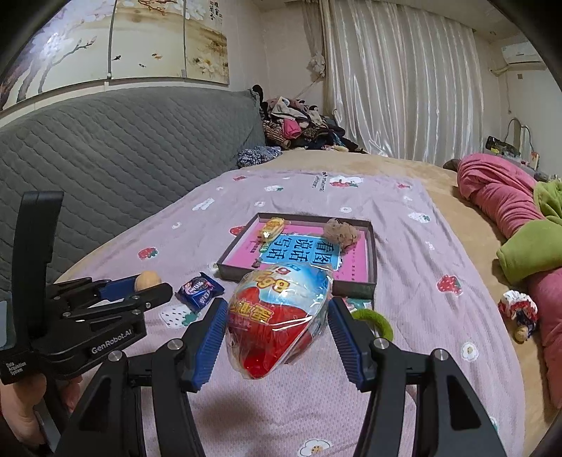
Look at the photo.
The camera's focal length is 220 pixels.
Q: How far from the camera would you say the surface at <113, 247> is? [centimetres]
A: Estimated at 50.8 centimetres.
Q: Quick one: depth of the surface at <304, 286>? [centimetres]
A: I'd estimate 10.4 centimetres.
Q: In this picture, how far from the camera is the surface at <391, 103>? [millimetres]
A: Around 1853 millimetres.
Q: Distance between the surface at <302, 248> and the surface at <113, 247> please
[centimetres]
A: I'd say 54.9 centimetres.
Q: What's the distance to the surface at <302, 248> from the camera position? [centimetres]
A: It's roughly 48.5 centimetres from the lens.
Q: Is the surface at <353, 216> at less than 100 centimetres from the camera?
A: yes
